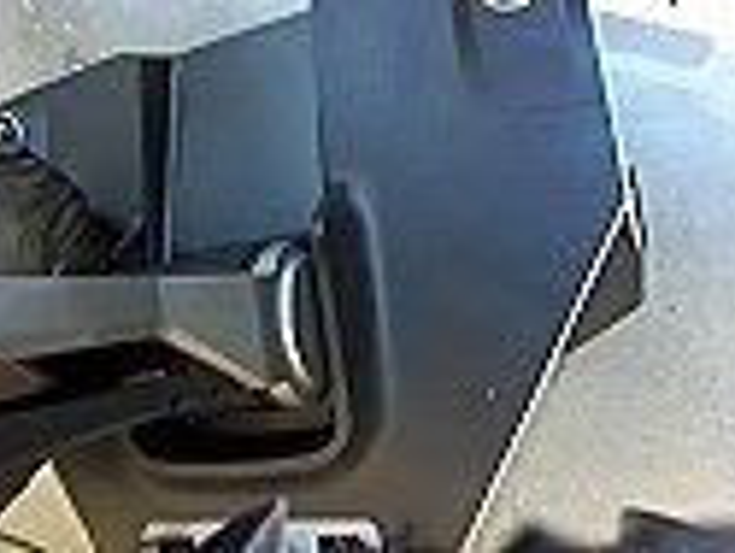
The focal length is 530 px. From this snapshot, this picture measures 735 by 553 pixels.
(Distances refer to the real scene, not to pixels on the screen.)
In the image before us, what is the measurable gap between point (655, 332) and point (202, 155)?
557 millimetres

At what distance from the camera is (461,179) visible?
1.332ft

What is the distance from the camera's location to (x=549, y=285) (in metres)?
0.38

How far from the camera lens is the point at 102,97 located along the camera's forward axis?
544mm

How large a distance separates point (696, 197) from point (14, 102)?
777mm

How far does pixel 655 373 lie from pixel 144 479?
1.878ft

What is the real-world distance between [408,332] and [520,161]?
154mm

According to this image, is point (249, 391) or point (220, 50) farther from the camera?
point (220, 50)

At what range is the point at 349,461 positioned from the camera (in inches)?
15.32

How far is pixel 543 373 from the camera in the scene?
1.207ft

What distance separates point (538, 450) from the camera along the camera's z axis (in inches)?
26.56

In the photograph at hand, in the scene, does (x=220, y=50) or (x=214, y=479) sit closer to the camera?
(x=214, y=479)

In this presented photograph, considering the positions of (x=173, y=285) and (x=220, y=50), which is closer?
(x=173, y=285)

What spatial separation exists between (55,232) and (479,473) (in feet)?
1.15

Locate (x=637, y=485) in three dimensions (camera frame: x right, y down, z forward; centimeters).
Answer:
(33.3, 25.7, 64.2)

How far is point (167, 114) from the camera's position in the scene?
0.55 m

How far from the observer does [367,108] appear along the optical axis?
43.5 centimetres

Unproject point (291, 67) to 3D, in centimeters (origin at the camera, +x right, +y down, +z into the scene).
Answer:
(-7.2, -19.6, 49.8)

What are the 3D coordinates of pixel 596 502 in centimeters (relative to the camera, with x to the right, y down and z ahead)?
(28.7, 28.4, 65.5)

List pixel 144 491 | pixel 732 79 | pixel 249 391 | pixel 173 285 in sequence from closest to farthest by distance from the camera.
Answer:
pixel 173 285
pixel 249 391
pixel 144 491
pixel 732 79

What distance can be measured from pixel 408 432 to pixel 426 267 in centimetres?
12.3

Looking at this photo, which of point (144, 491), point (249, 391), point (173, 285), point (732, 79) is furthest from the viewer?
point (732, 79)

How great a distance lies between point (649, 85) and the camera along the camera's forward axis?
639mm
